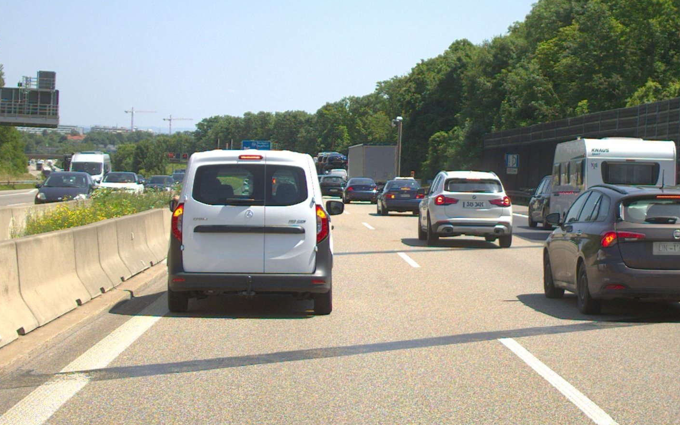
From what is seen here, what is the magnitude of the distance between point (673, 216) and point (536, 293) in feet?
15.0

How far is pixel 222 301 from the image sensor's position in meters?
17.2

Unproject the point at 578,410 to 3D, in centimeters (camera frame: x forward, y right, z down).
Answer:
(1076, 156, 129)

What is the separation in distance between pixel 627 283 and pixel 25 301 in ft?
21.2

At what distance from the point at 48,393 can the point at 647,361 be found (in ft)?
17.1

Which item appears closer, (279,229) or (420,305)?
(279,229)

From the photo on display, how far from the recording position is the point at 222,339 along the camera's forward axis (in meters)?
15.2

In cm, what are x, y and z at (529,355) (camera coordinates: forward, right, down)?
(1422, 164, 123)

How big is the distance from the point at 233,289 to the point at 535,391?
5586mm

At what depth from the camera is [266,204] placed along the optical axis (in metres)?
16.7

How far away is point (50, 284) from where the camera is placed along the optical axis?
15.7 meters

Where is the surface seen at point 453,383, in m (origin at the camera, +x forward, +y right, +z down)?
(12.02, 0.83, 1.24)

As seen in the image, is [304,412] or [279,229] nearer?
[304,412]

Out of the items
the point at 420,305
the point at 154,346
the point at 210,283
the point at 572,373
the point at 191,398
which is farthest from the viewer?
the point at 420,305

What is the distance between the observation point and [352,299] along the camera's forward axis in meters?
20.4

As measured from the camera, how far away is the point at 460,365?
1339 centimetres

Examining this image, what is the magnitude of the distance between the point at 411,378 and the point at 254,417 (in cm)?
222

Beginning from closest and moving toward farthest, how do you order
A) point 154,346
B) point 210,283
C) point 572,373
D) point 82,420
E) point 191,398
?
point 82,420 < point 191,398 < point 572,373 < point 154,346 < point 210,283

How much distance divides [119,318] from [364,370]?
15.9 feet

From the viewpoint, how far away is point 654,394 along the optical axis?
11663mm

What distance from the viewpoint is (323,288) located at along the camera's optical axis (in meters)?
16.3

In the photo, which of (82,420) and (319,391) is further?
(319,391)

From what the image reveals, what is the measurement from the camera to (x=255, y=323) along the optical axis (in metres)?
16.9
